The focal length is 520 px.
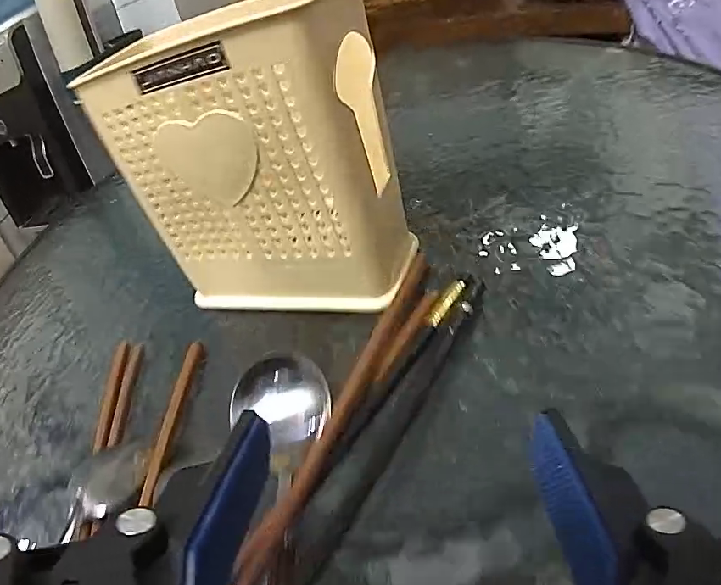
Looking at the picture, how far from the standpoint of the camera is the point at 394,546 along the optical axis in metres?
0.17

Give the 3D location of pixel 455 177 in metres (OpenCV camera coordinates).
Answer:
(0.065, -0.080, 0.353)

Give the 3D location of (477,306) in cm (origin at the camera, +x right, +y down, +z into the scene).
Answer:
(5.7, 0.7, 25.3)

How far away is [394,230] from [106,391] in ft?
0.64

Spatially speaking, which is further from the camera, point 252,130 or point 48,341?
point 48,341

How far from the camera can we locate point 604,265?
0.25 meters

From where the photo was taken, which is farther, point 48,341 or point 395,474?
point 48,341

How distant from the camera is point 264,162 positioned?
8.98 inches

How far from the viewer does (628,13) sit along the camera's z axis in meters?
0.61

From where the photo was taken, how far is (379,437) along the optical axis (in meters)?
0.21

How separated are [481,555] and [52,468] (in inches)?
9.12

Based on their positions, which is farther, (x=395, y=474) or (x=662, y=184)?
(x=662, y=184)

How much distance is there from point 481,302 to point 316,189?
0.10m

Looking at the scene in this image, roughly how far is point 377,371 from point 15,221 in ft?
3.80

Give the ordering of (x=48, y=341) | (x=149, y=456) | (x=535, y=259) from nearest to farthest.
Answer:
(x=149, y=456) → (x=535, y=259) → (x=48, y=341)

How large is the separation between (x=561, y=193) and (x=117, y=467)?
297 millimetres

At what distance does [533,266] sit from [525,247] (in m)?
0.02

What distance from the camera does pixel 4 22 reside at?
75.9 cm

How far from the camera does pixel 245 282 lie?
0.967ft

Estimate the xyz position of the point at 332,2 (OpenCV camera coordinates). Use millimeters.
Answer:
(-12, -111, 179)

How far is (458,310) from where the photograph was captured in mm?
243

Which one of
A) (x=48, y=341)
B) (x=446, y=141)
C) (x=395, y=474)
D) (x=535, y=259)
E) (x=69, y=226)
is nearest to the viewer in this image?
(x=395, y=474)

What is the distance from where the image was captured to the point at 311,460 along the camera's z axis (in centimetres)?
19.7
